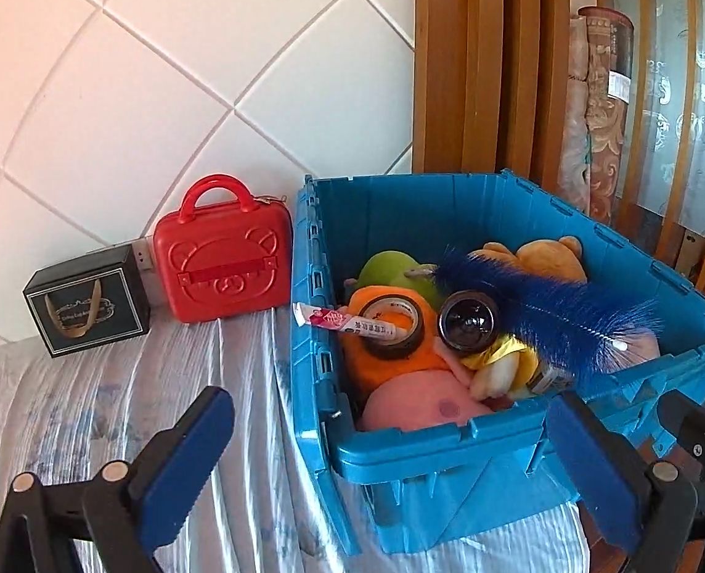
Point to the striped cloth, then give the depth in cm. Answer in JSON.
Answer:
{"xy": [143, 420], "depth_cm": 54.5}

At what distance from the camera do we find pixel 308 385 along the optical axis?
21.8cm

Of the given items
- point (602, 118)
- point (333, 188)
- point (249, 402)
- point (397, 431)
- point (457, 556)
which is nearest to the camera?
point (397, 431)

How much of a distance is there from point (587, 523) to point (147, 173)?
1005 millimetres

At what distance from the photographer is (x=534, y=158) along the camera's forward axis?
96.5cm

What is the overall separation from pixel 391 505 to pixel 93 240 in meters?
0.830

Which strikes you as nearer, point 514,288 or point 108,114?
point 514,288

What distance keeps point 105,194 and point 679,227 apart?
1787 millimetres

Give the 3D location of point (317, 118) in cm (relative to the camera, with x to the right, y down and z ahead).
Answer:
(-8.8, -39.0, 81.8)

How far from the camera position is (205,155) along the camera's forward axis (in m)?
0.759

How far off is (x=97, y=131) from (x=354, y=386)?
762mm

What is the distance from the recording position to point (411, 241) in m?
0.726

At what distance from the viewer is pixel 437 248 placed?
739mm

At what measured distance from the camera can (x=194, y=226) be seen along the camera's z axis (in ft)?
2.211

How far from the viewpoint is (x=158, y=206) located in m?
0.764

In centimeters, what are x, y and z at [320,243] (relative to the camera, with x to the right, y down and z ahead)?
(-3.5, -4.7, 41.6)

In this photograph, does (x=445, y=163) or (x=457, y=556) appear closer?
(x=457, y=556)

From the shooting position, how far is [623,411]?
21.7cm
